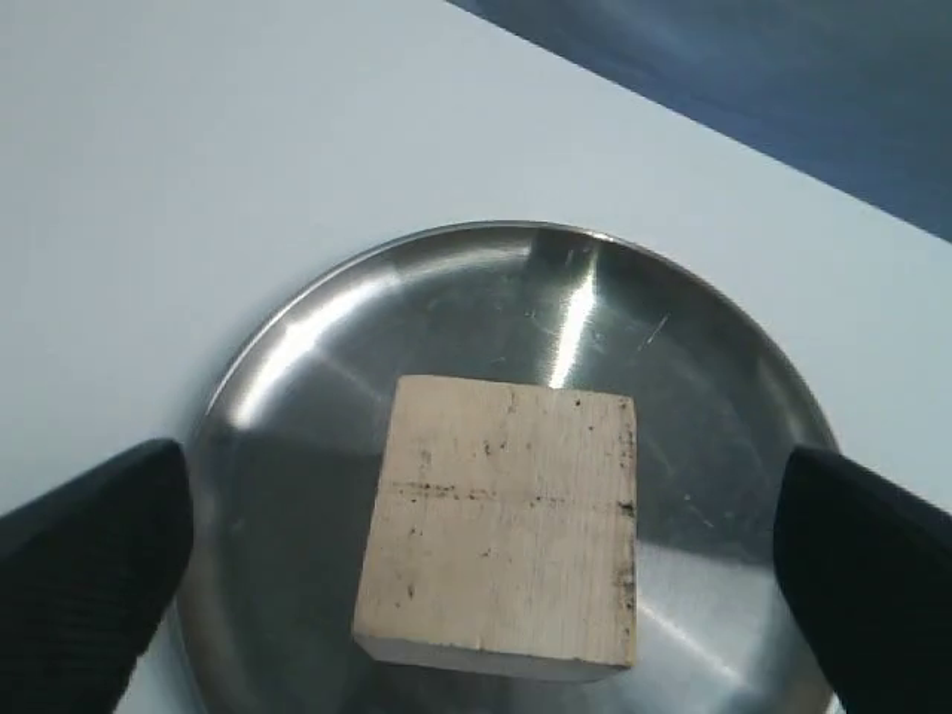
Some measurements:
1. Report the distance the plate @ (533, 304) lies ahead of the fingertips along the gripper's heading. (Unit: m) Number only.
0.22
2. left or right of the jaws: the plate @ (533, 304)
right
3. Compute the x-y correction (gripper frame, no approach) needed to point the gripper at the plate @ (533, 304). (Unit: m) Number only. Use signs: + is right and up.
(0.03, -0.04)
